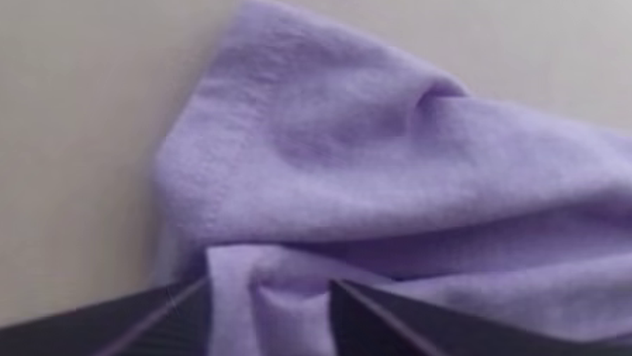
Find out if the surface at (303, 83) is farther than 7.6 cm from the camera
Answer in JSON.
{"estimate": true}
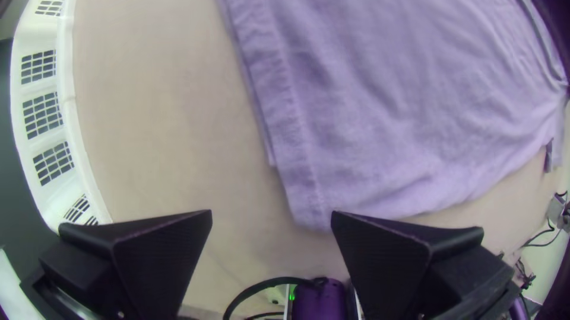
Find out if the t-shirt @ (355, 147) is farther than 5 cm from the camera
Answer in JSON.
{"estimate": true}
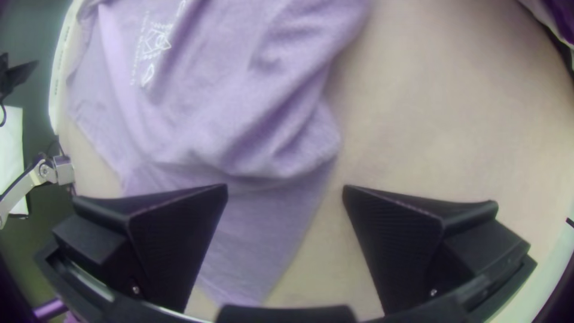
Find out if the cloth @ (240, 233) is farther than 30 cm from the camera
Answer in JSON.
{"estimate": false}
